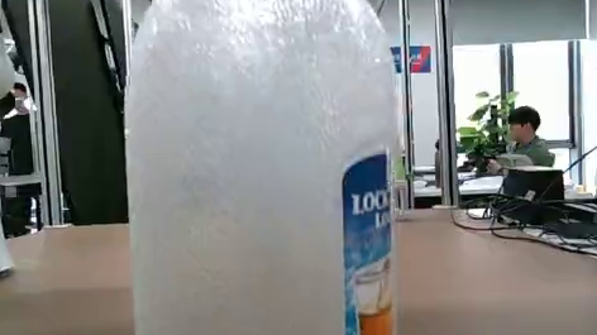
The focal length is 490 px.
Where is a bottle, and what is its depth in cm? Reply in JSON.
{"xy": [261, 116], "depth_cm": 12.8}
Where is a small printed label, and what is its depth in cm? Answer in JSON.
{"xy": [366, 186], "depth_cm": 13.9}
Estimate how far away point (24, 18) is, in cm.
138.3
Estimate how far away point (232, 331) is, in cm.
13.0
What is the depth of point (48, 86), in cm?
133.7
